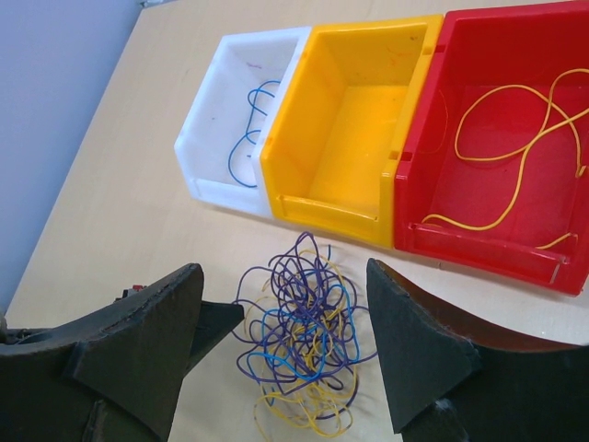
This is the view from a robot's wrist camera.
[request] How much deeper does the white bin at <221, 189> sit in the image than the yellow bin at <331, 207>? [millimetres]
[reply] Roughly 73 millimeters.
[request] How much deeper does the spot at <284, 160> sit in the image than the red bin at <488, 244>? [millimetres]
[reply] Roughly 87 millimeters.
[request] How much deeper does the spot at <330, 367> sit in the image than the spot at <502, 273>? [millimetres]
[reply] Roughly 63 millimeters.
